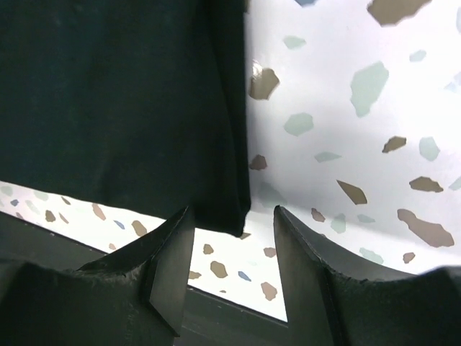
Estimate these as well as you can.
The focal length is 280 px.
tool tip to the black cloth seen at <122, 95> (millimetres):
88
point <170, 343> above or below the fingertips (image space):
below
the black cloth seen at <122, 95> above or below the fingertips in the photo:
above
